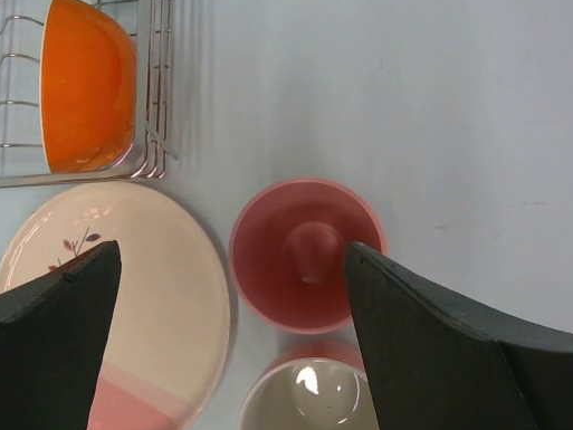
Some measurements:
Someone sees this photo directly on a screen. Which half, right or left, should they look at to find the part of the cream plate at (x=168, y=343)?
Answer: left
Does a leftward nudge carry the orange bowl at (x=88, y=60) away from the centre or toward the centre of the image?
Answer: away from the centre
